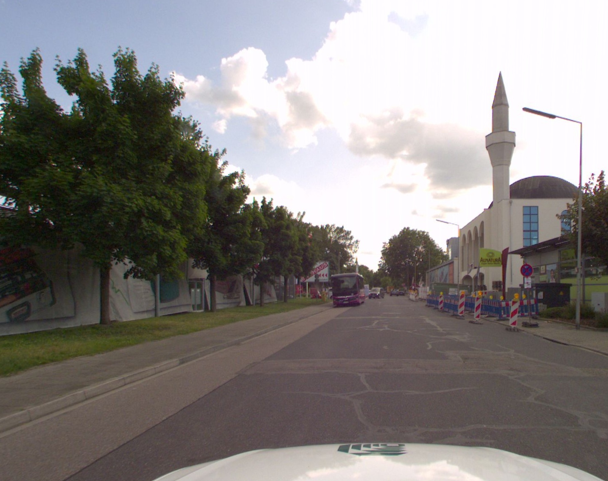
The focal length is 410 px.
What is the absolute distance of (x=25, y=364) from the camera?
29.1ft

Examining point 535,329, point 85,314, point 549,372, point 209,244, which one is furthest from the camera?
point 209,244

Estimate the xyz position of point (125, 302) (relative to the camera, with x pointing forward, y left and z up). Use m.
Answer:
(19.85, 7.84, -2.87)

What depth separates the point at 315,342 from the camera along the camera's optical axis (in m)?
12.1

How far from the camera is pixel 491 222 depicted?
164 ft

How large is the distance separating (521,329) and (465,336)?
16.8ft

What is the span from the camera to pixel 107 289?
1608 centimetres

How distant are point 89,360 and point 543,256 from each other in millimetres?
32791

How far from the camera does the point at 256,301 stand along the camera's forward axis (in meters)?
40.0

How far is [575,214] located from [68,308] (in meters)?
21.0

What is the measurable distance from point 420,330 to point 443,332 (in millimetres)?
843

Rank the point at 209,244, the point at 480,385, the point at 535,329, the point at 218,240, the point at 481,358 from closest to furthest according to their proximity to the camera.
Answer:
the point at 480,385 < the point at 481,358 < the point at 535,329 < the point at 218,240 < the point at 209,244

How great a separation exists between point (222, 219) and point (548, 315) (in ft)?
59.6

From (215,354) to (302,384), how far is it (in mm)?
5240

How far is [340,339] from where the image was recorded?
12420 mm

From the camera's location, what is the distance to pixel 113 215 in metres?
12.7

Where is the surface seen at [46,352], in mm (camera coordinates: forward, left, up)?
(10053, 5684, -2542)

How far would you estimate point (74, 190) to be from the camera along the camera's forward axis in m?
13.9

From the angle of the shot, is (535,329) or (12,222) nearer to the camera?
(12,222)

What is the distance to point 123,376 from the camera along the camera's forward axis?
7893 mm

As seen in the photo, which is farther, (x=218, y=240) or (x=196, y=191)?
(x=218, y=240)

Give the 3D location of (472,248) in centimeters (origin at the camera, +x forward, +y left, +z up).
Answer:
(6672, -2886, -122)
